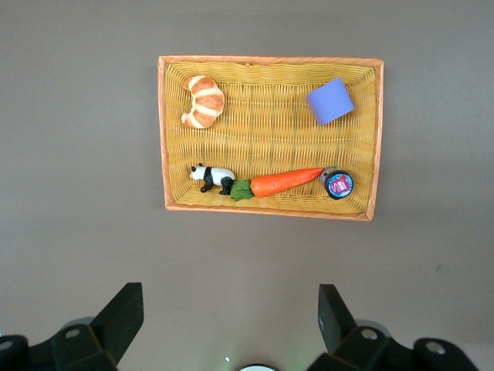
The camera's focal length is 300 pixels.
### Should the end effector go left or right so it's aligned with the small jar?
right

### Quick one: fingertip distance to the purple block, in centimetres?
44.1 cm

### lateral/vertical alignment correction for the carrot
Report lengths in centimetres.
right by 4.0 cm / up by 3.1 cm

### How far is the carrot from me, looking through this camera, in centimetres?
58.9 cm

### Looking down the gripper's axis, how far ahead of the tips is the small jar, in centimetres?
36.1 cm

### How much do I need to move up or down, in my own frame, to center the gripper on the small jar, in centimetres?
up by 4.4 cm

